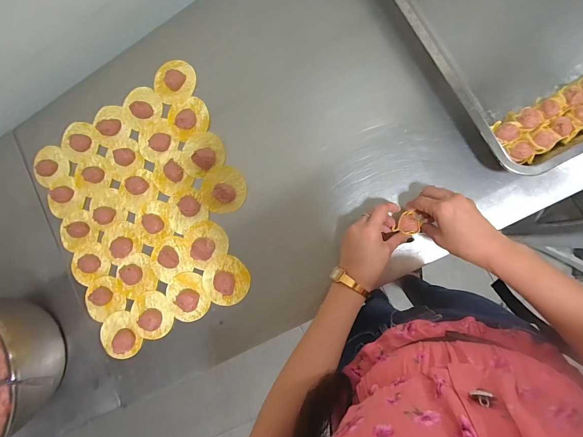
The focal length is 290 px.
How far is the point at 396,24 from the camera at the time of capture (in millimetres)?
445

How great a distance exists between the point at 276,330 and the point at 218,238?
0.602ft

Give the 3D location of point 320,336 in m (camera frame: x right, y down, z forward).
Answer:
(0.036, 0.144, 0.353)

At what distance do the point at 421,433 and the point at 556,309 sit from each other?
0.217 meters

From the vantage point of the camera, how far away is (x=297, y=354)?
35.2 centimetres

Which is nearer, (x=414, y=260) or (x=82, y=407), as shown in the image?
(x=414, y=260)

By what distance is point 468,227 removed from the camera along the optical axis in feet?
1.098

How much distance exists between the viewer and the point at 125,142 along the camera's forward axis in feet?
1.786

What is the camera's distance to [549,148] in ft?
1.254

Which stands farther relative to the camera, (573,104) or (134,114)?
(134,114)

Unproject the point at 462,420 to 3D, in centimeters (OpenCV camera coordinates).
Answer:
(10.5, 12.3, 17.5)

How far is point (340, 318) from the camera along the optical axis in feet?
1.181

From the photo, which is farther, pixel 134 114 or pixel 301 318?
pixel 134 114

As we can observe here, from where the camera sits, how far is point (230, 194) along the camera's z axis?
49.4 cm

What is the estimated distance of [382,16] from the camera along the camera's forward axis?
47.0 centimetres

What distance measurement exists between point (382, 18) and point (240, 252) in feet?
1.517

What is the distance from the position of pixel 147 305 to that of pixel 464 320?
509 mm

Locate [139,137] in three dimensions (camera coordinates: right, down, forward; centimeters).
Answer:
(-28.5, -15.1, 54.0)

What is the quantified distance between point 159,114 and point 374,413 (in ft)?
1.844

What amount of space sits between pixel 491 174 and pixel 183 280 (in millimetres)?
533

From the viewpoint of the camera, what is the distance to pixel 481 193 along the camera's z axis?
1.404 ft
